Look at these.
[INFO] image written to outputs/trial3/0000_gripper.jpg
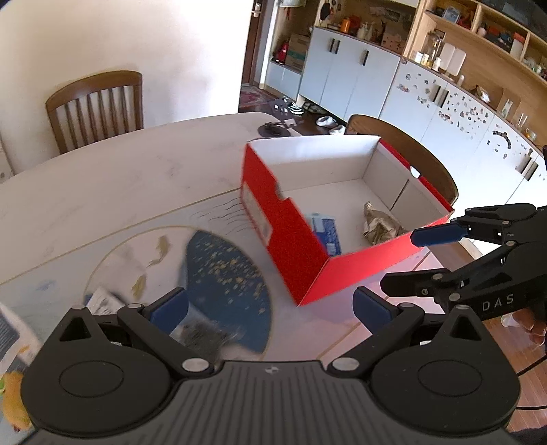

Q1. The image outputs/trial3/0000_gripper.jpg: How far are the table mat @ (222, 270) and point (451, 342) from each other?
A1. roughly 11.8in

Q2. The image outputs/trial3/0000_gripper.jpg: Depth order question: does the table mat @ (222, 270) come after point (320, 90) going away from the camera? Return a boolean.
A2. false

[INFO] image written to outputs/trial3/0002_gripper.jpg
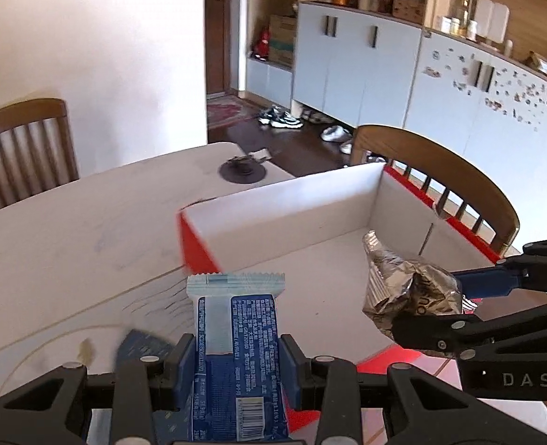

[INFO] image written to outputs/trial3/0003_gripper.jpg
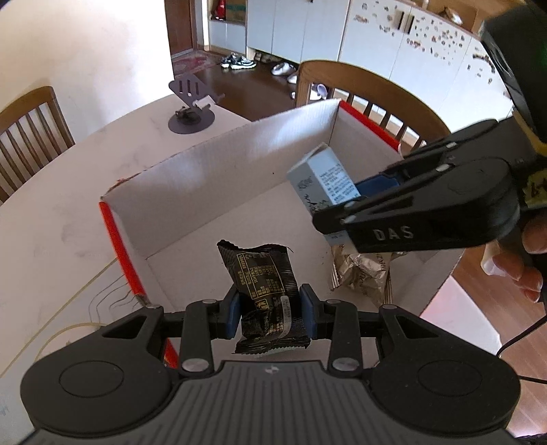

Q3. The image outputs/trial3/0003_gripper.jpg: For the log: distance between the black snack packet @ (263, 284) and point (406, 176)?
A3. roughly 5.0in

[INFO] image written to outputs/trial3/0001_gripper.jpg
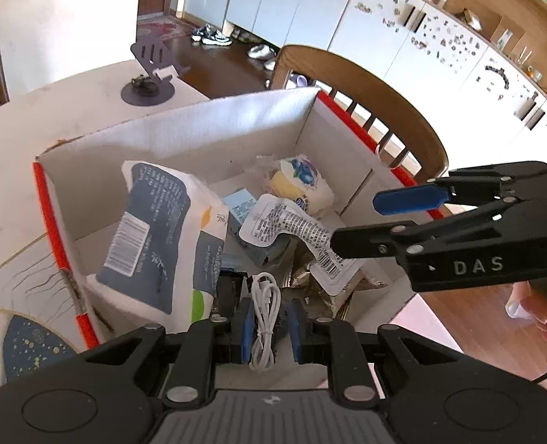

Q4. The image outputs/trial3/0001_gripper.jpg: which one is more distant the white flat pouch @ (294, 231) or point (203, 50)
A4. point (203, 50)

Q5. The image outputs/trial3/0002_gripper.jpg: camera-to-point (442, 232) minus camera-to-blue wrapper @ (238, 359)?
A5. roughly 10.2in

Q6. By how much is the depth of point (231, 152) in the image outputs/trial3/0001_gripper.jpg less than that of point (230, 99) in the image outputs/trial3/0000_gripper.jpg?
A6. 39.7in

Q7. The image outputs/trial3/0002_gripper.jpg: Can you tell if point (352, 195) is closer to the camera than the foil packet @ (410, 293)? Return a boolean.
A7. false

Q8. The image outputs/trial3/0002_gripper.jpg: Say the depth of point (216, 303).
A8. roughly 6.0in

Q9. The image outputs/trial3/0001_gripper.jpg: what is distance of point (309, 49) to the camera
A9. roughly 23.5in

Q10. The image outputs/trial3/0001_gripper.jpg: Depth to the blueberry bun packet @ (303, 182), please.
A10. roughly 11.9in

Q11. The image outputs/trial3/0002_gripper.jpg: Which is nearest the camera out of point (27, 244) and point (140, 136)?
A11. point (27, 244)

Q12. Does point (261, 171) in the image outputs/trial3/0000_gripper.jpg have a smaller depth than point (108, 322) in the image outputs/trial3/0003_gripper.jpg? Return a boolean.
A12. false

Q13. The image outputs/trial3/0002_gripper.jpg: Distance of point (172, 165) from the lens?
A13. roughly 24.4in

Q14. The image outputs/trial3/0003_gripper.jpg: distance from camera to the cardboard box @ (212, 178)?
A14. roughly 9.8in

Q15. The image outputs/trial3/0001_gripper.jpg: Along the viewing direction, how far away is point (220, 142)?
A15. roughly 11.1in

